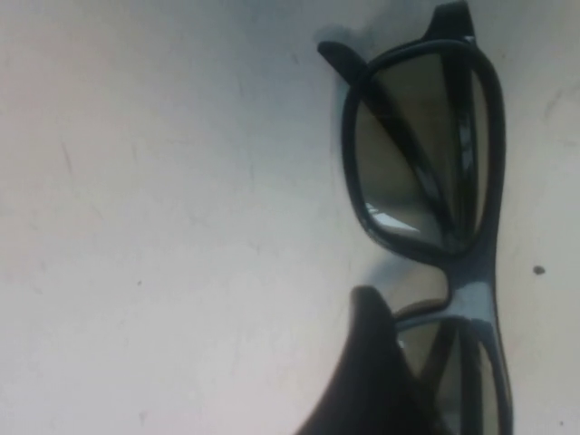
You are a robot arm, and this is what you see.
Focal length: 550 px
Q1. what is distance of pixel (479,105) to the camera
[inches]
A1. 7.0in

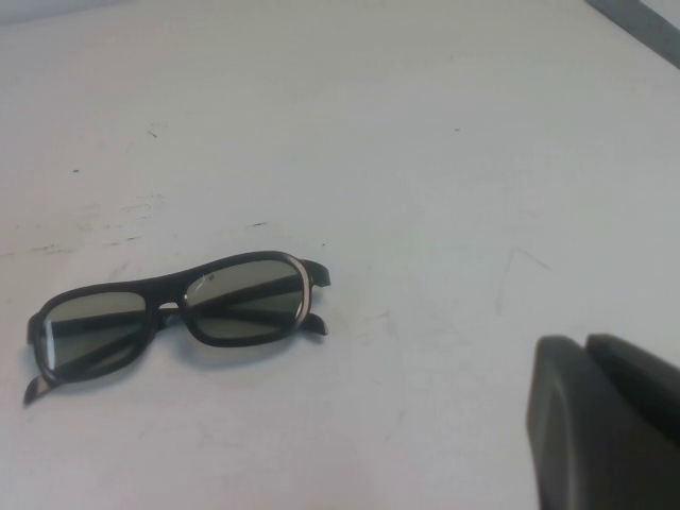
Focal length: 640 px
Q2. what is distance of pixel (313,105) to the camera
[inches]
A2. 18.9in

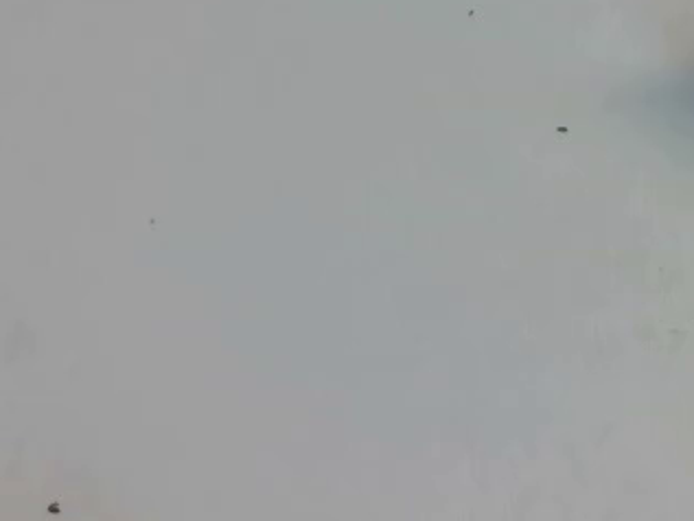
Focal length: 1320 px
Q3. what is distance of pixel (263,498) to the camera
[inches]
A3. 12.5in

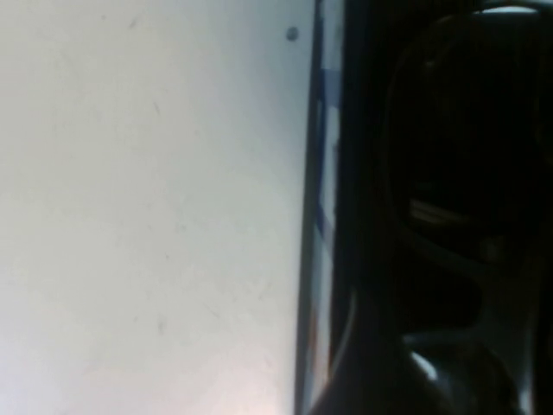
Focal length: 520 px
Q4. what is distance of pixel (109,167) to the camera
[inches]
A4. 5.5in

